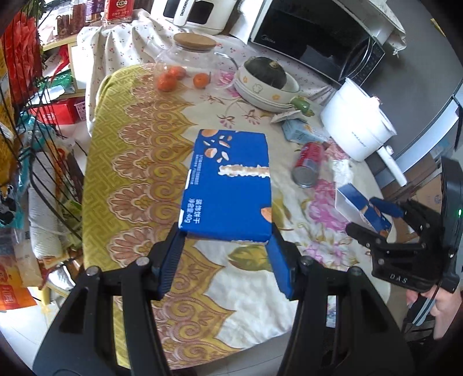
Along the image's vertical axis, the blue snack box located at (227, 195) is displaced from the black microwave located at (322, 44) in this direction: down.
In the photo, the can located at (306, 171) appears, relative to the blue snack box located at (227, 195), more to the right.
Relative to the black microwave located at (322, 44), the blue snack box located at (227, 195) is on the left in the image.
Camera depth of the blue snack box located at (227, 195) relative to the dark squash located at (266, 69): closer.
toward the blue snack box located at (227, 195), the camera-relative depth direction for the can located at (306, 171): closer
